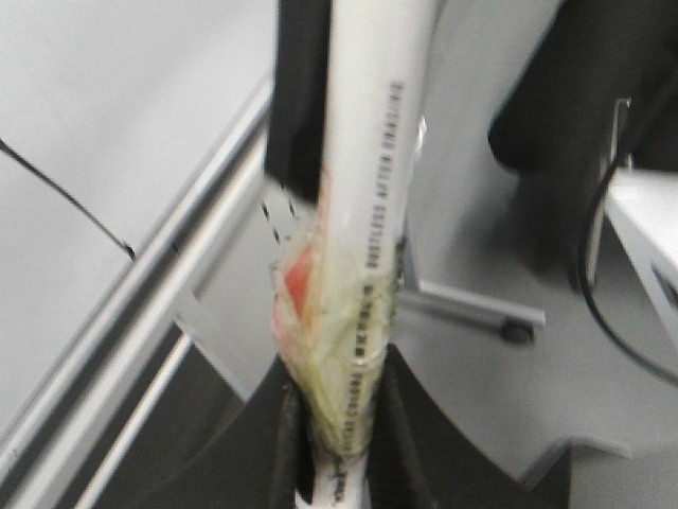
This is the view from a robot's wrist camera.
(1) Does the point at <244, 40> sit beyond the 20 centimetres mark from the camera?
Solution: Yes
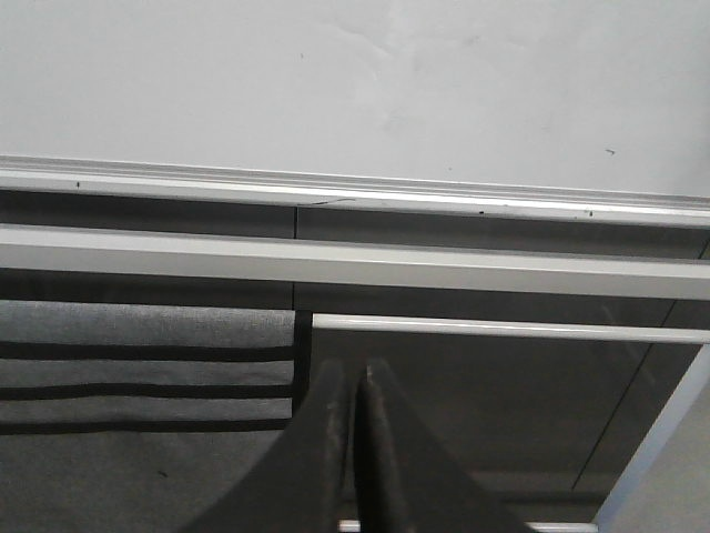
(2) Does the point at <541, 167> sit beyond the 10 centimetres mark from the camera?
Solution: Yes
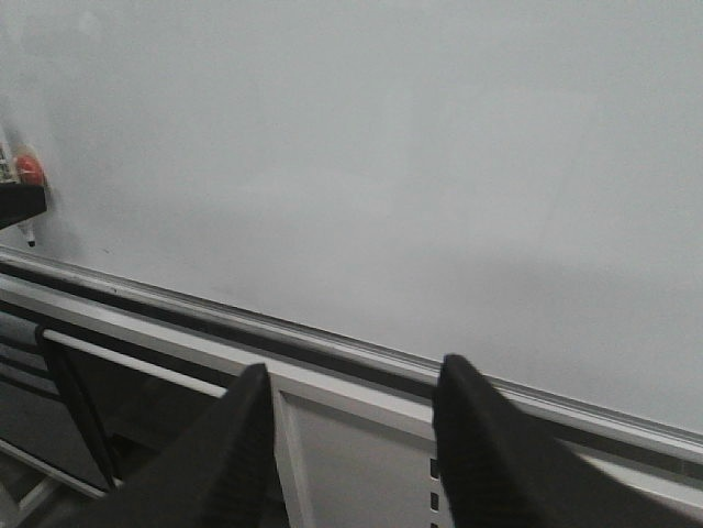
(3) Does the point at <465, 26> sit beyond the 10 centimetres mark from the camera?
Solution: Yes
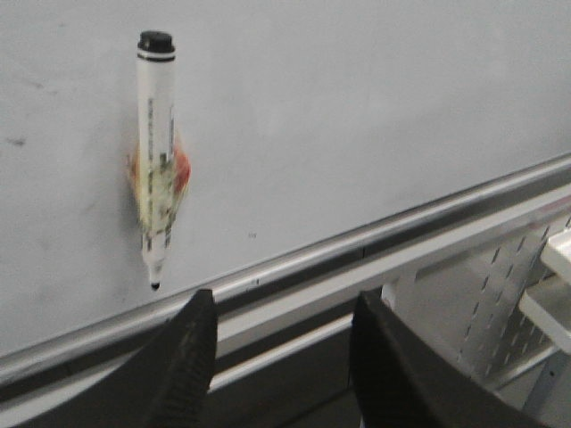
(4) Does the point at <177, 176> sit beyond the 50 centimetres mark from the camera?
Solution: No
